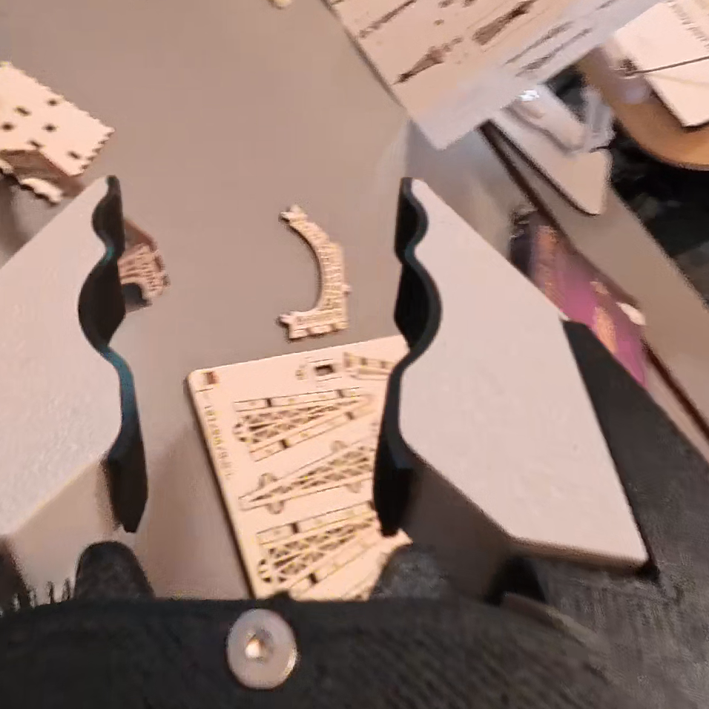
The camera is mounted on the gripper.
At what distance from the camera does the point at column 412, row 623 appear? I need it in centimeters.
approx. 5.9 cm
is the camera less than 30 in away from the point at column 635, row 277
yep
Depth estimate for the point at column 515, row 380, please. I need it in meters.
approx. 0.086 m
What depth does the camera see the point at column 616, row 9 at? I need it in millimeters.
approx. 309 mm
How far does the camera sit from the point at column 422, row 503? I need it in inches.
approx. 3.1 in
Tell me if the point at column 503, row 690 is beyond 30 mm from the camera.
yep
